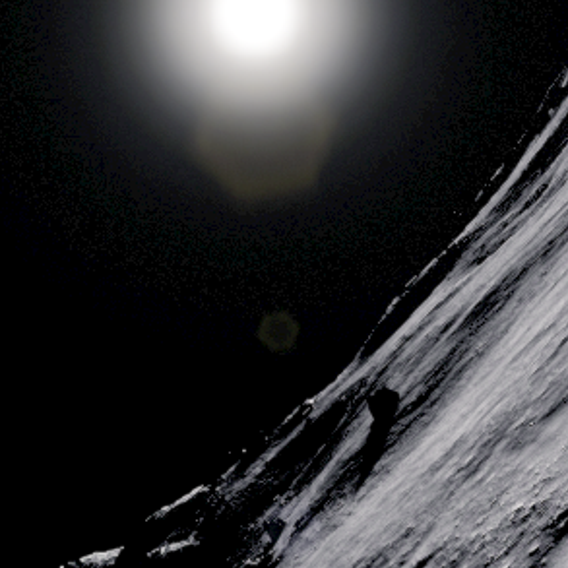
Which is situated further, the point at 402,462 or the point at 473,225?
the point at 473,225

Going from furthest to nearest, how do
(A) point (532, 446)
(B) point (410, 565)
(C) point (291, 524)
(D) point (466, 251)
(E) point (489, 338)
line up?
(D) point (466, 251) → (C) point (291, 524) → (E) point (489, 338) → (B) point (410, 565) → (A) point (532, 446)

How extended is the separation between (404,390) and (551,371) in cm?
1957

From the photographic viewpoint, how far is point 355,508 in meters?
18.5

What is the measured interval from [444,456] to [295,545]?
46.8 feet

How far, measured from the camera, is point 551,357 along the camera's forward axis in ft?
32.7

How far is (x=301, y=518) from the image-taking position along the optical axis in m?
27.9

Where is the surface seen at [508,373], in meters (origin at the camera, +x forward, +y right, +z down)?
(13.51, 4.97, 2.03)

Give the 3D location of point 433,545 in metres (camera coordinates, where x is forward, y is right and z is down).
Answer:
(7.67, 2.00, 3.47)

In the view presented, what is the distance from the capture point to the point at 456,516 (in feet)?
25.5

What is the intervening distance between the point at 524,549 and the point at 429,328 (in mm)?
32790

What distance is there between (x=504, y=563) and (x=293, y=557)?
61.9ft

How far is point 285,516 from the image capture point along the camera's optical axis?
36.1 m

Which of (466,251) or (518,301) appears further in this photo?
(466,251)

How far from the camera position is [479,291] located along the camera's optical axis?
1266 inches

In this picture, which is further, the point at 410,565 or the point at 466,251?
the point at 466,251

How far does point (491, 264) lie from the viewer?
39.0m

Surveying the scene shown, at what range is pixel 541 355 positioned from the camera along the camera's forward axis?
36.8 ft

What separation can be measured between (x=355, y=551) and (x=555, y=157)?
57139 millimetres

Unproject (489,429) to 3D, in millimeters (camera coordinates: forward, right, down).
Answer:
(10001, 3429, 2447)

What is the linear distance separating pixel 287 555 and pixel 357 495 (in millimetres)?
5901

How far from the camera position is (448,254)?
6902 cm

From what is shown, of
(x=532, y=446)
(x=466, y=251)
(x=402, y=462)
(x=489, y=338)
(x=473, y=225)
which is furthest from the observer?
(x=473, y=225)
